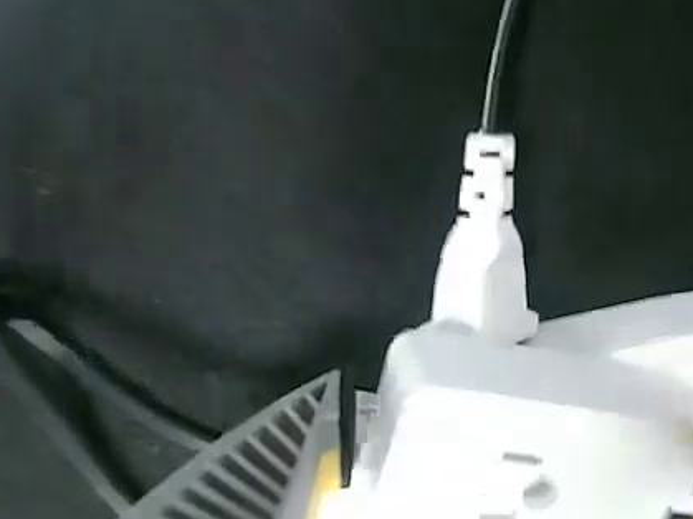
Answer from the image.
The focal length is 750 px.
the white plug seen at (483,260) / the white outlet block seen at (540,476) distance:
37 mm
estimated 3D distance, the spot at (209,176) to the spot at (45,366):
54 mm
depth of the white outlet block seen at (540,476):
119 mm
the white plug seen at (483,260) observed depth:
128 mm
camera-to-spot at (209,176) distance:
140 mm
camera-to-spot at (678,450) distance:
119 mm
the spot at (45,366) z distance from camera:
157 mm
